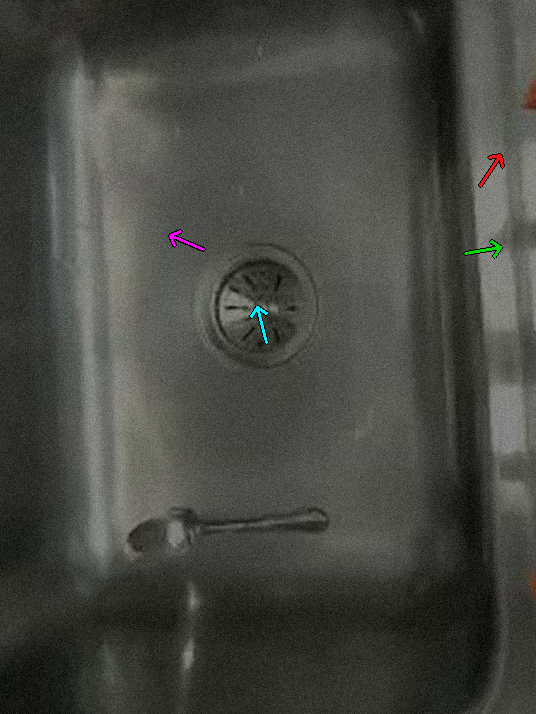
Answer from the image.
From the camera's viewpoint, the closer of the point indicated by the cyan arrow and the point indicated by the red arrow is the point indicated by the red arrow.
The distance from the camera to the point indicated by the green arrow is 10.4 in.
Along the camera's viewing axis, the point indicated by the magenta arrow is 22.3 in out.
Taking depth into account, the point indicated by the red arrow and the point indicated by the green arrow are 1.8 in apart.
